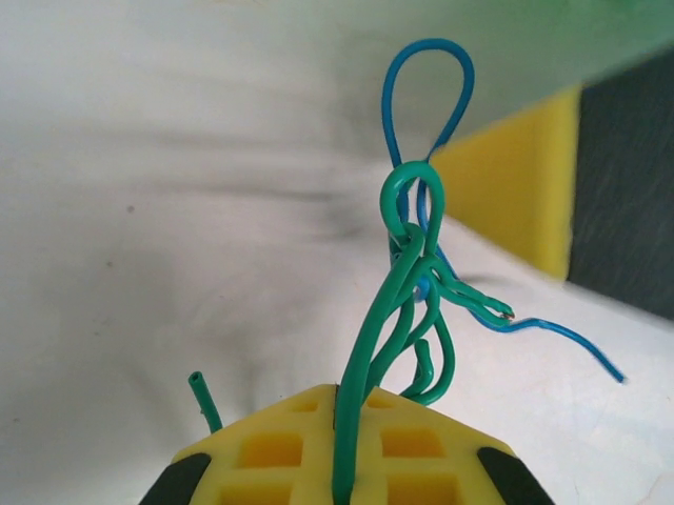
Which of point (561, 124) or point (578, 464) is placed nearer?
point (561, 124)

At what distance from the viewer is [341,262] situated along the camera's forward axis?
0.477ft

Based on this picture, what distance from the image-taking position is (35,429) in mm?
102

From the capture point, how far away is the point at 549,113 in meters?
0.07

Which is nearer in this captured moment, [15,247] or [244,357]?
[15,247]

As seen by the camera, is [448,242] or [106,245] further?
[448,242]

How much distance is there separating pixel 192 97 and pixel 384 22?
8.5 centimetres

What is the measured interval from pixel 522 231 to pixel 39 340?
117mm

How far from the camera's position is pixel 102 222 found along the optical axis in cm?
11.2

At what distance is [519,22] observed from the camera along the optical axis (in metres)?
0.20

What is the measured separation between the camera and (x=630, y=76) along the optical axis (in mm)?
66

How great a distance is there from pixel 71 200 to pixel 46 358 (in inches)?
1.62

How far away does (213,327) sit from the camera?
0.405 feet

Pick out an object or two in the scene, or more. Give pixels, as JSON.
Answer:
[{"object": "green cable", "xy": [381, 309]}, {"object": "blue cable", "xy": [427, 97]}]

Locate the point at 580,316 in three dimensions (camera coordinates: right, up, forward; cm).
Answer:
(12.2, -3.2, 20.5)

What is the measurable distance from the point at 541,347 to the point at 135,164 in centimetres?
18.2

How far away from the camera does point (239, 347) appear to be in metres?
0.13

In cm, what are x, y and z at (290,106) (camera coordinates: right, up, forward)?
(-1.6, 4.9, 14.1)
